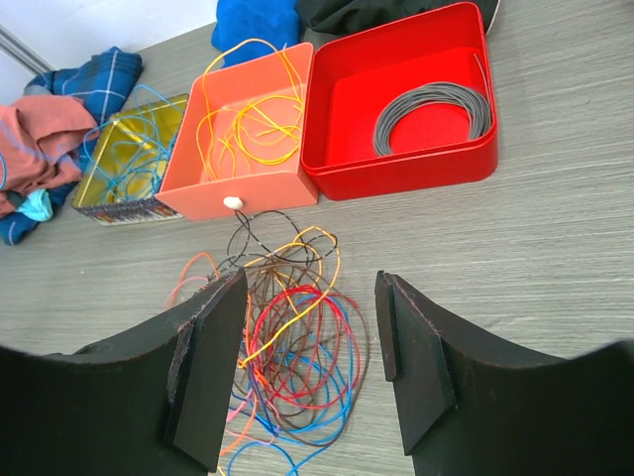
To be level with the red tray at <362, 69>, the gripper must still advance 390 mm.
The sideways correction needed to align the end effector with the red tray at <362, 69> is 56 mm right.
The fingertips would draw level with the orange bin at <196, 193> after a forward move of 235 mm.
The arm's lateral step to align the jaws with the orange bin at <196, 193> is 136 mm left.
